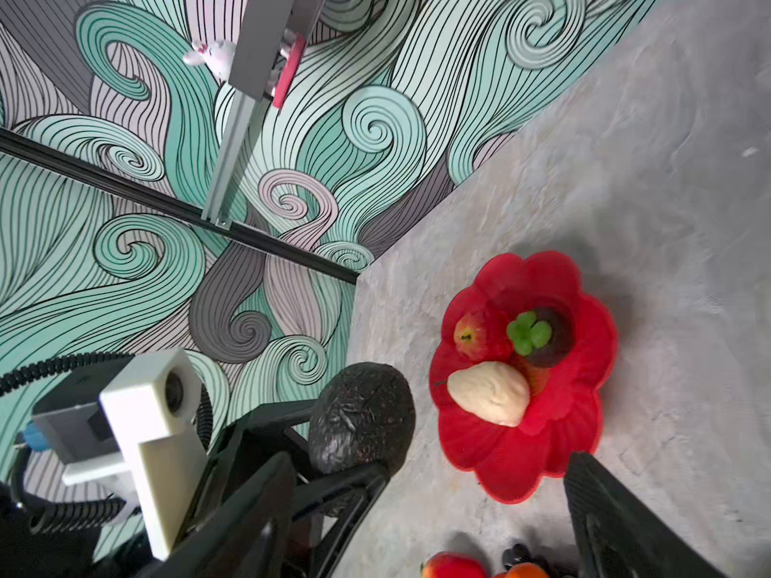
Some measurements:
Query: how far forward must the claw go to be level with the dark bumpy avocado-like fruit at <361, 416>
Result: 58 mm
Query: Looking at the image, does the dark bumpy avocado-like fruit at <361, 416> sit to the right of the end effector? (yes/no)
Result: No
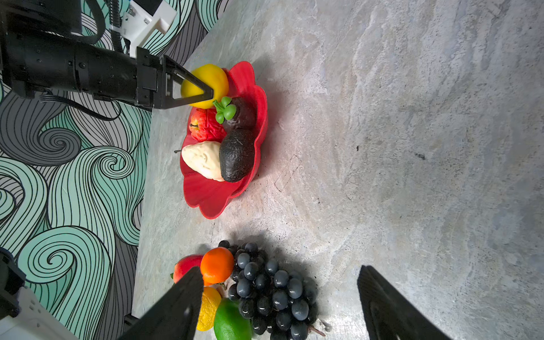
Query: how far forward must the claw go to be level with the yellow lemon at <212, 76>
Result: 274 mm
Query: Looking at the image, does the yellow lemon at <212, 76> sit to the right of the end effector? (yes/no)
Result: No
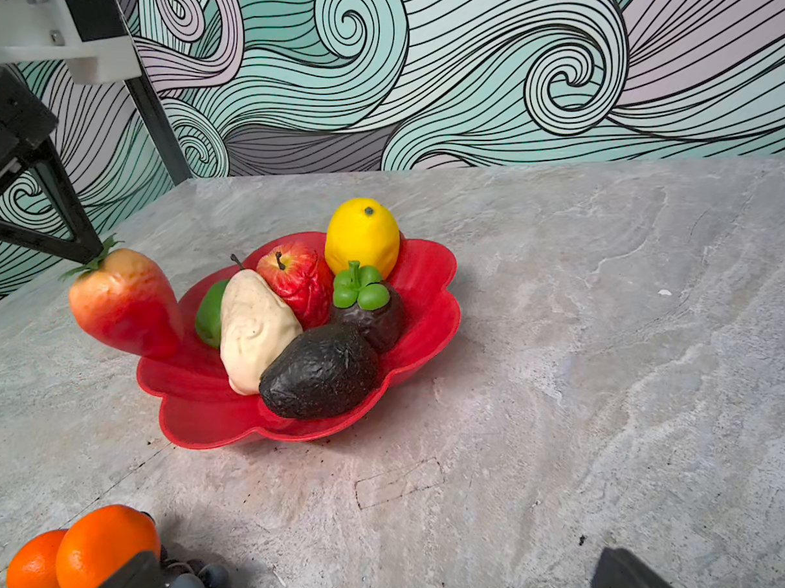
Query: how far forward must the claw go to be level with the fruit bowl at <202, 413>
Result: 187 mm
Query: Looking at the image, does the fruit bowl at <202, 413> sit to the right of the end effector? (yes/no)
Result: No
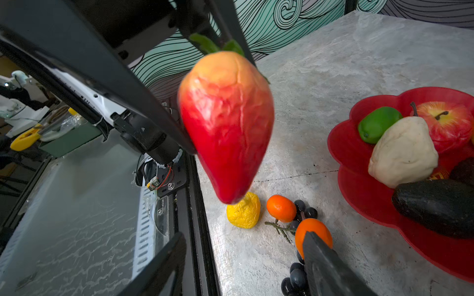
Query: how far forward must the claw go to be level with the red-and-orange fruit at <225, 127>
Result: 6 mm
